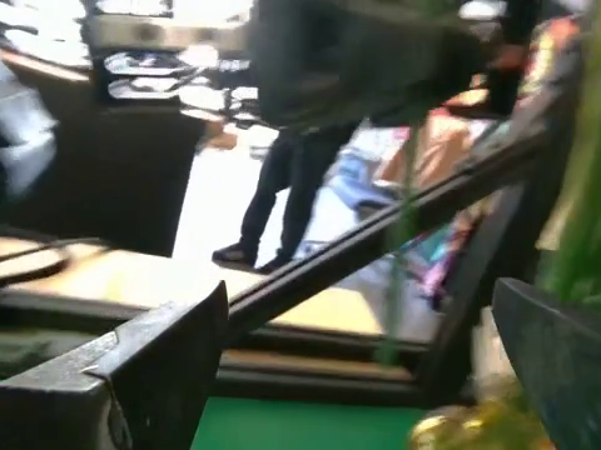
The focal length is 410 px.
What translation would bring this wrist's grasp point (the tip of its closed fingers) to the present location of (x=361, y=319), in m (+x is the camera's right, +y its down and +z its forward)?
(0.047, 0.077, 0.306)

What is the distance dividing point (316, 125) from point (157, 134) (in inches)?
51.32

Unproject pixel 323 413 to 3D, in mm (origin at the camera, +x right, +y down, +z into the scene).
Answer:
(17, 139, 296)

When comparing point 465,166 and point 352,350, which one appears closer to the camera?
point 465,166

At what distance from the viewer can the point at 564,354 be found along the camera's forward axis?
0.247ft

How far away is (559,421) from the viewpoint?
77 mm

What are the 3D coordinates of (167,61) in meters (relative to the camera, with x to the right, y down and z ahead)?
(-0.049, -0.061, 0.153)

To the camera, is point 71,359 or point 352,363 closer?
point 71,359

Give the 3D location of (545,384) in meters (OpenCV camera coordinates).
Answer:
(0.051, 0.034, 0.081)

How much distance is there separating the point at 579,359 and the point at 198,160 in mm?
1405

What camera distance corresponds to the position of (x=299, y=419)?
0.284m

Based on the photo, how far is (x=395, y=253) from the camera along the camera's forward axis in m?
0.264

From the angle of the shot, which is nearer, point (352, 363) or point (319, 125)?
point (319, 125)

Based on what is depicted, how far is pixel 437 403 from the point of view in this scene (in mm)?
319

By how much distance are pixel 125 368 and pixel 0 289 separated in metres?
0.276

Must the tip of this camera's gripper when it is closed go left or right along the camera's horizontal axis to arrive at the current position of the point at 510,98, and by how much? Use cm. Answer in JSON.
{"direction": "right", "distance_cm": 8.7}

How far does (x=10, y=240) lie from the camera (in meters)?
0.355

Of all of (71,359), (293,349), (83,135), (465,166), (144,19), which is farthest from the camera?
(83,135)

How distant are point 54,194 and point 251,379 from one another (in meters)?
1.291

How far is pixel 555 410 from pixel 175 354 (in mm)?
76

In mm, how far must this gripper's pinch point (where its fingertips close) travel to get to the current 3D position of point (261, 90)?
87

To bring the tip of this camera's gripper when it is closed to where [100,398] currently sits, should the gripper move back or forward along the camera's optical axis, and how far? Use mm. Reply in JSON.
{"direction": "back", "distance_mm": 52}

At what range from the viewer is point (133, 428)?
0.213 feet

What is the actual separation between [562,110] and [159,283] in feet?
1.167

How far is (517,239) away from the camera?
27.9cm

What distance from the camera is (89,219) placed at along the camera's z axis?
1365mm

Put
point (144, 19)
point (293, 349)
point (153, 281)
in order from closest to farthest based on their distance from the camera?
point (144, 19)
point (293, 349)
point (153, 281)
